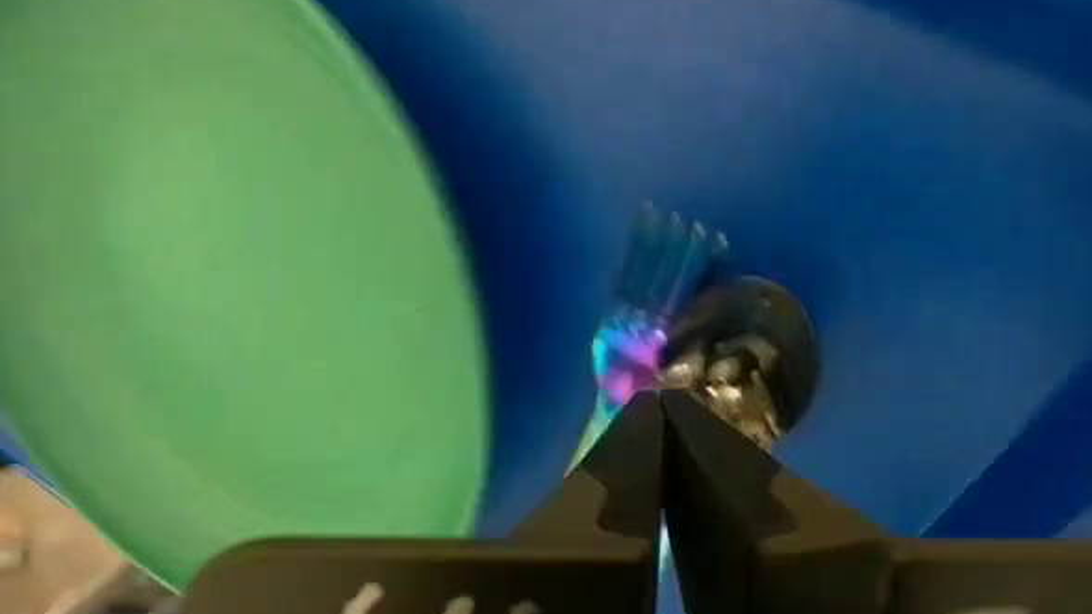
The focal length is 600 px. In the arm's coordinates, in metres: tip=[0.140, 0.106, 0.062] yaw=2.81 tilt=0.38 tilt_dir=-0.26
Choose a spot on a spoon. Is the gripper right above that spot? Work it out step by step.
Spoon: at (757, 345)
Where the gripper would land: (721, 298)
Offset right in the image ≈ 0.011 m
Offset up in the image ≈ -0.009 m
Image right, in the arm's axes = (cos(yaw), sin(yaw)) = (cos(2.81), sin(2.81)) = (-0.946, 0.326)
Image up, in the arm's axes = (-sin(yaw), cos(yaw)) = (-0.326, -0.946)
Move = offset right · image right + offset up · image up = 0.011 · (-0.946, 0.326) + (-0.009) · (-0.326, -0.946) = (-0.007, 0.012) m
Goal = tip + move = (0.140, 0.106) + (-0.007, 0.012) = (0.133, 0.118) m
Length of the move = √((-0.007)² + 0.012²) = 0.014 m
Lined up (within 0.02 m)? 0.014 < 0.02, so yes
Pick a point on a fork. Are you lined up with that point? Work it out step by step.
Fork: at (664, 262)
Where the gripper would land: (721, 298)
Offset right in the image ≈ -0.018 m
Offset up in the image ≈ 0.006 m
Image right, in the arm's axes = (cos(yaw), sin(yaw)) = (cos(2.81), sin(2.81)) = (-0.946, 0.326)
Image up, in the arm's axes = (-sin(yaw), cos(yaw)) = (-0.326, -0.946)
Move = offset right · image right + offset up · image up = -0.018 · (-0.946, 0.326) + 0.006 · (-0.326, -0.946) = (0.015, -0.012) m
Goal = tip + move = (0.140, 0.106) + (0.015, -0.012) = (0.155, 0.094) m
Length of the move = √(0.015² + (-0.012)²) = 0.019 m
Lined up (within 0.02 m)? 0.019 < 0.02, so yes
